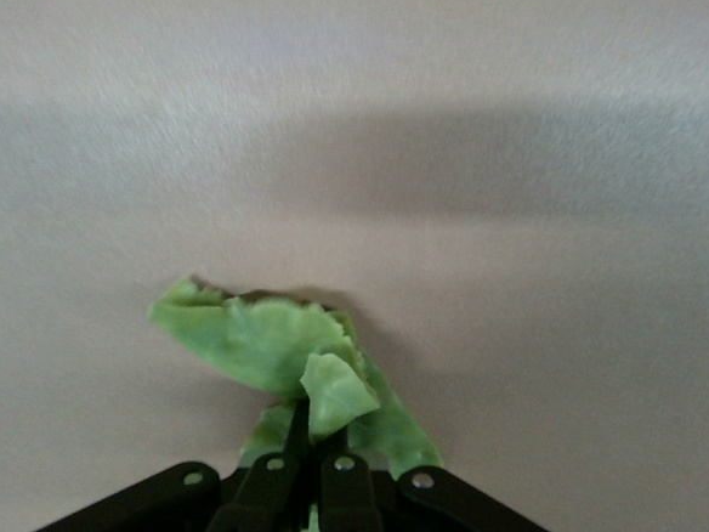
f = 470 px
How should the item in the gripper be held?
Gently, so it doesn't tear
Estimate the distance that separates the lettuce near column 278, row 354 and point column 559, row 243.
92 mm.
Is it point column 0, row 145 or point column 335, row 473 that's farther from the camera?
Point column 0, row 145.
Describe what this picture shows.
A black gripper is holding a crumpled piece of leafy green, which looks like lettuce or cabbage, over a plain, slightly shiny greyish-beige surface.
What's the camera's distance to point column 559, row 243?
142 mm.
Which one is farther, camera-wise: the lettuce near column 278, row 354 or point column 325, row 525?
The lettuce near column 278, row 354.
